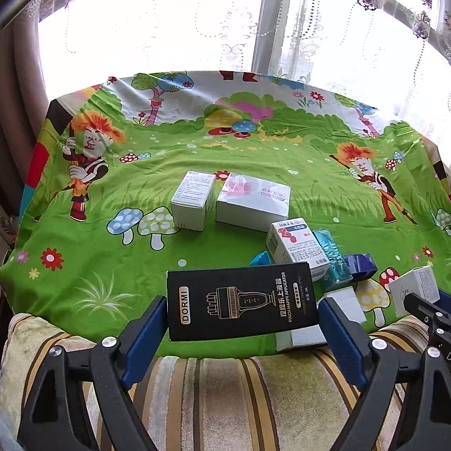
Does dragging the green cartoon cloth at x=86, y=266 leftward take it away from the middle of the image?
Yes.
With pixel x increasing to the right, is the image centre's x minus the green cartoon cloth at x=86, y=266's x-coordinate positive or negative?
Positive.
